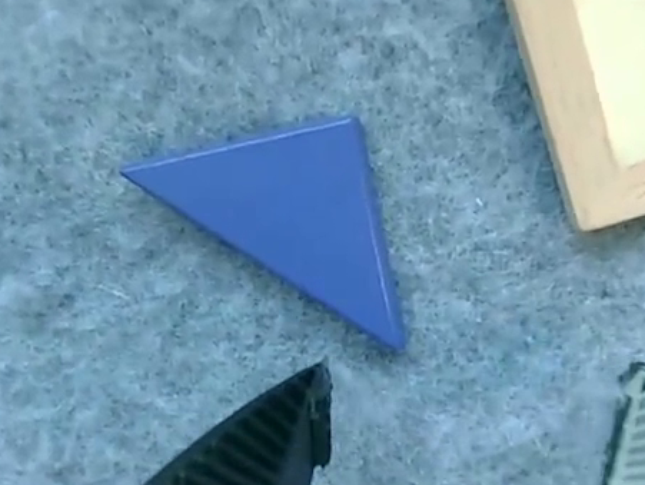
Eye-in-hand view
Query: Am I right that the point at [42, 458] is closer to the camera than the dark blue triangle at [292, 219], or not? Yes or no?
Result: No
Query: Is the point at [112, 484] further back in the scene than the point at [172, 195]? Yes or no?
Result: Yes
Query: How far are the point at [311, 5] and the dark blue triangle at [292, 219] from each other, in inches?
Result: Around 1.5 in.
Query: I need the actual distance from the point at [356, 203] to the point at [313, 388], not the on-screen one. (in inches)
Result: It's about 1.4 in.
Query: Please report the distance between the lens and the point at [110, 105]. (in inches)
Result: Maybe 5.2 in.
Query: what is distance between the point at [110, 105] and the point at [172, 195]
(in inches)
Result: Around 0.9 in, point to point.
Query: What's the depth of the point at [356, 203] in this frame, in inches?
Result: The depth is 4.7 in.
